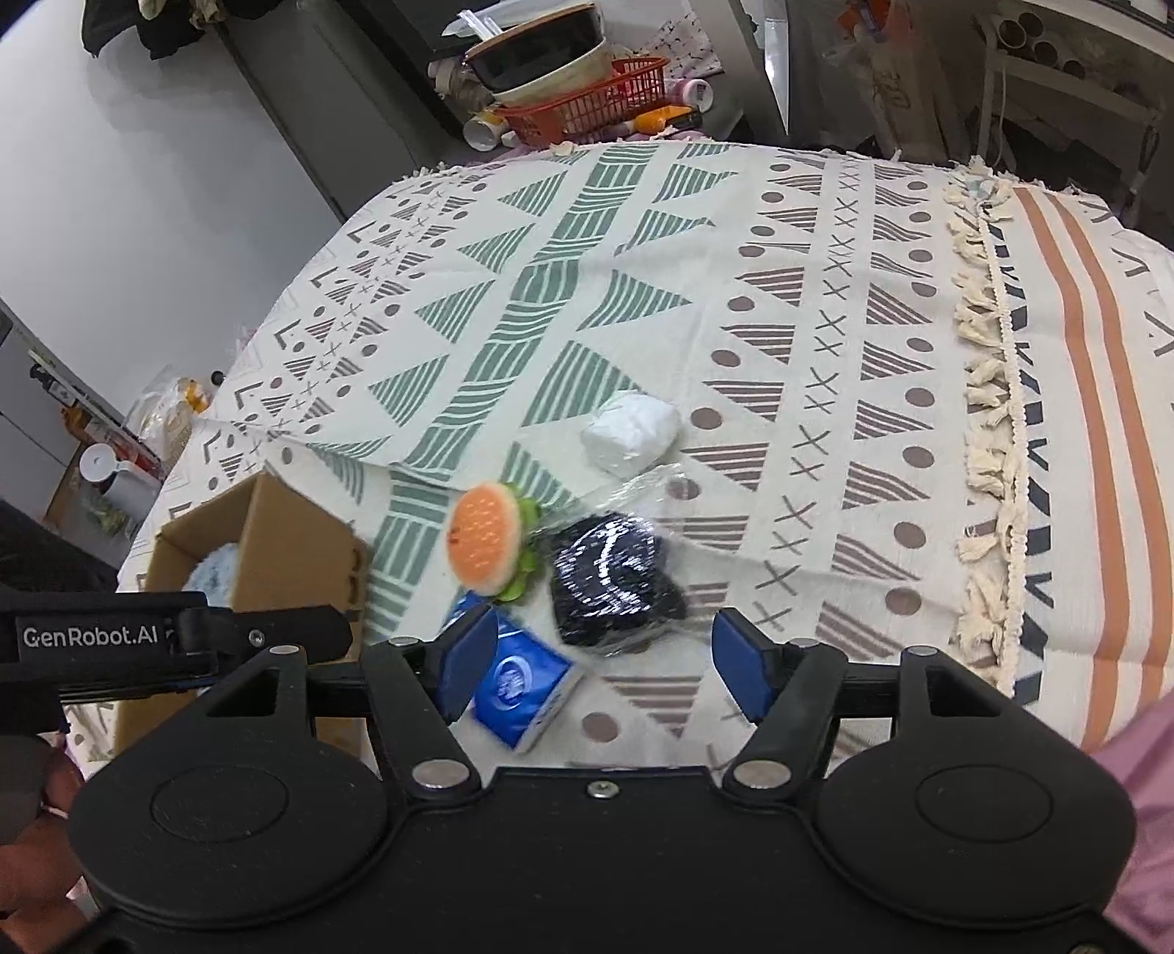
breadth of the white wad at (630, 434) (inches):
2.1
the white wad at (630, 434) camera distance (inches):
11.3
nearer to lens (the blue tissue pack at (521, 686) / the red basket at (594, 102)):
blue tissue pack
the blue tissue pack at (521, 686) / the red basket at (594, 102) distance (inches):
24.1
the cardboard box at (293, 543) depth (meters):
0.273
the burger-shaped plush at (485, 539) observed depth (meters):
0.277
